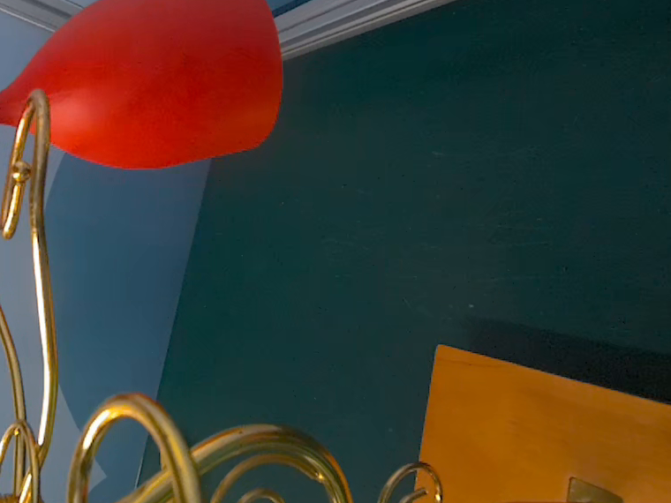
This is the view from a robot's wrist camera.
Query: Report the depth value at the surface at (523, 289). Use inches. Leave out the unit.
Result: 17.4
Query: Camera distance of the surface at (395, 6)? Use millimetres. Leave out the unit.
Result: 515
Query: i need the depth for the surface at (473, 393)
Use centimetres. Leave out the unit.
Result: 43.4
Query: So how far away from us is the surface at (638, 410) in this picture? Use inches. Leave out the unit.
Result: 14.5
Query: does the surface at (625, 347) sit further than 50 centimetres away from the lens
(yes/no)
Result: no
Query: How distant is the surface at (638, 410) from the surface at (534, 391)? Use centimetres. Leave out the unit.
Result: 5.1
